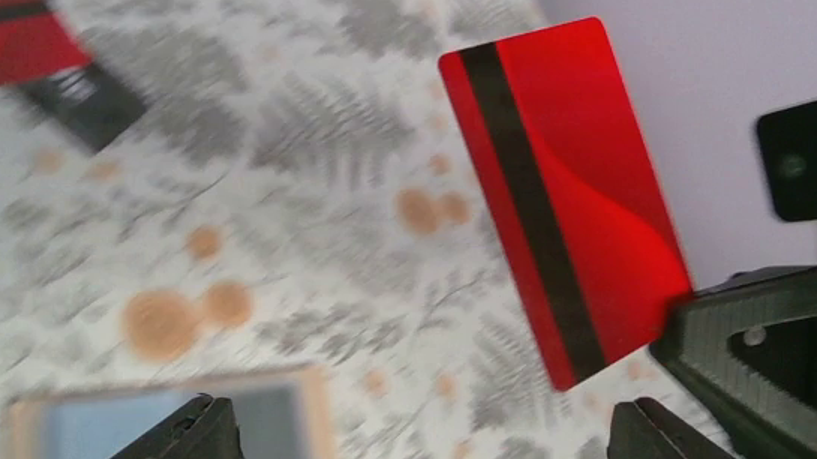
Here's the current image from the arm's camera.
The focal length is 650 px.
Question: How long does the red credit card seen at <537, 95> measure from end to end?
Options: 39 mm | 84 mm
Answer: 84 mm

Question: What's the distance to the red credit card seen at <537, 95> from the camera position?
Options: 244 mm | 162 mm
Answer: 162 mm

